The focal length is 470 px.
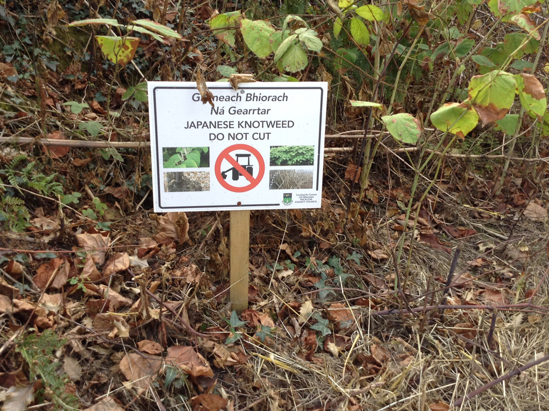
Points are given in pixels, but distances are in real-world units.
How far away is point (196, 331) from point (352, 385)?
0.80m

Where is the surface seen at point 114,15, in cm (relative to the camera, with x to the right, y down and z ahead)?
(-109, -130, 319)

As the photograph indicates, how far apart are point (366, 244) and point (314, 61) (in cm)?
149

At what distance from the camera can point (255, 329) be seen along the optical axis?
95.8 inches

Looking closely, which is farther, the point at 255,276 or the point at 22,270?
the point at 255,276

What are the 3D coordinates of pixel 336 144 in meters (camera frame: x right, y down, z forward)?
(0.47, -0.46, 3.54)

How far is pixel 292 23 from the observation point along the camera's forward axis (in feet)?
8.45

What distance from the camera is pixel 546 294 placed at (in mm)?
2940

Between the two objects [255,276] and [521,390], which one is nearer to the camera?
[521,390]

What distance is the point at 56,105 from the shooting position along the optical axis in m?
3.31

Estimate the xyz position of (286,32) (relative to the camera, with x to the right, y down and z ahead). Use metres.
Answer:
(0.06, -0.93, 2.51)

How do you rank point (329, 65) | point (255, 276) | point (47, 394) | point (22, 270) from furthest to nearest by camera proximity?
point (329, 65) → point (255, 276) → point (22, 270) → point (47, 394)

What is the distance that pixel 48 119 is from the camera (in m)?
3.17

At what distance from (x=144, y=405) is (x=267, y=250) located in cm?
127

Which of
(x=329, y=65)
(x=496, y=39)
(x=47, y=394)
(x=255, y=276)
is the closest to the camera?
(x=47, y=394)

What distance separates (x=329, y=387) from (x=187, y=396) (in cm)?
66

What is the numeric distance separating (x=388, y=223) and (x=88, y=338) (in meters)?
2.19

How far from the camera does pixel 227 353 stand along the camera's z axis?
2.23 metres

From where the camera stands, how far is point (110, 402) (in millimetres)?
1915

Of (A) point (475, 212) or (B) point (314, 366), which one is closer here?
(B) point (314, 366)

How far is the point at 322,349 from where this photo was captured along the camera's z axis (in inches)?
94.6

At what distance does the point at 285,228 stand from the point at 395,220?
98 centimetres

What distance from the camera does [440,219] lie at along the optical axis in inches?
145
